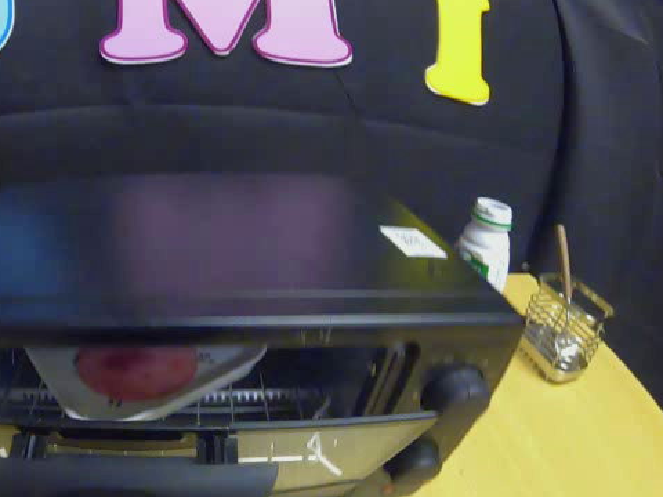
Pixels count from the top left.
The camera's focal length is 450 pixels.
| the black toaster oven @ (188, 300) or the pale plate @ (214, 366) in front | black toaster oven |
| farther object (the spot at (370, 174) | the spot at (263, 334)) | spot at (370, 174) |
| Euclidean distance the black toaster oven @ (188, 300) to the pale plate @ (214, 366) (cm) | 8.6 |
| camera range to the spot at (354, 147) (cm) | 77.4 |
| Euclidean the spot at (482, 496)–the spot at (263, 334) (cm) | 26.4 |
